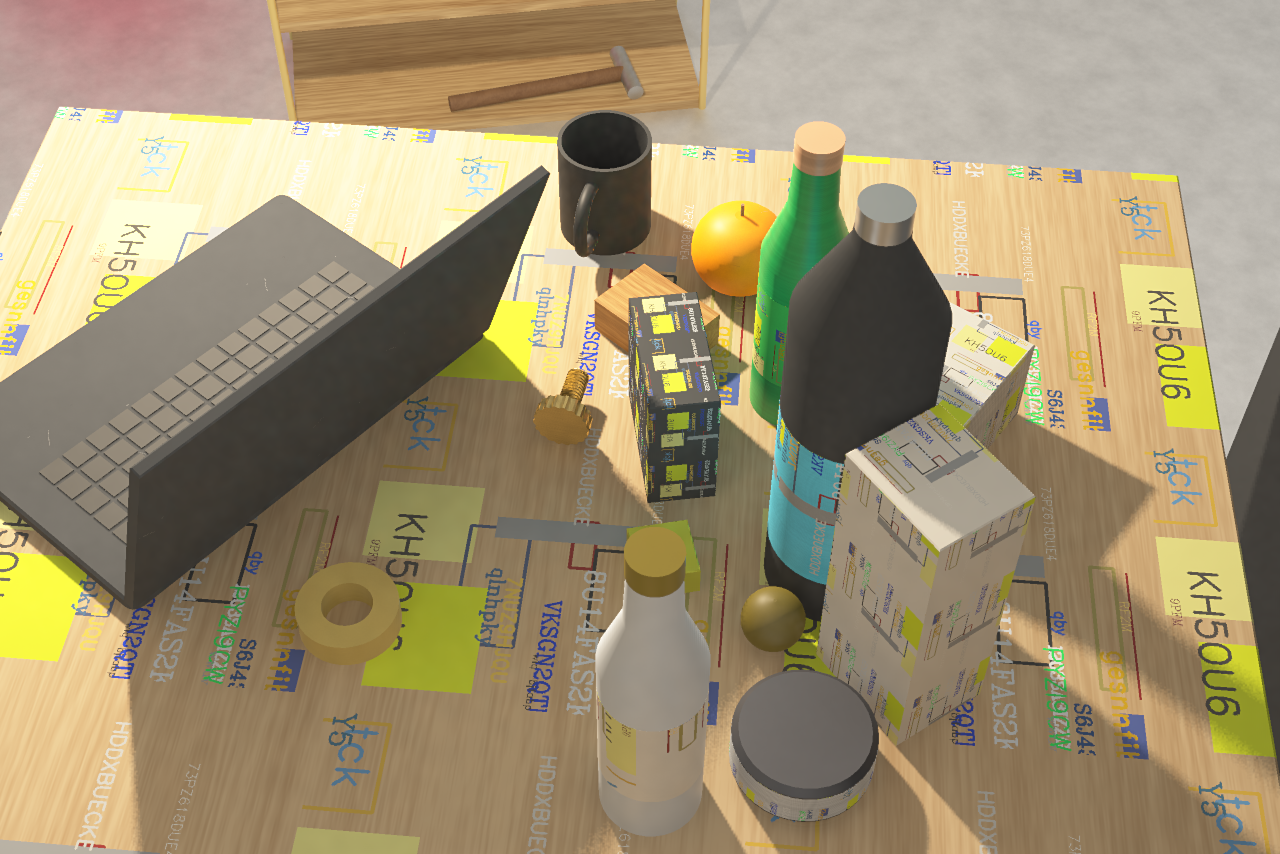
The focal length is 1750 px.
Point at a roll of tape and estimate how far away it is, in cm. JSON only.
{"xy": [359, 634], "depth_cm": 106.2}
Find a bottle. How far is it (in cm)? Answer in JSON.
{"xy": [652, 693], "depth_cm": 88.7}
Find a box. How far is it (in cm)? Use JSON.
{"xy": [673, 397], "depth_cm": 108.6}
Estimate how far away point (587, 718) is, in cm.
104.6
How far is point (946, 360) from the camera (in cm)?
114.3
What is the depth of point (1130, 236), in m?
1.322
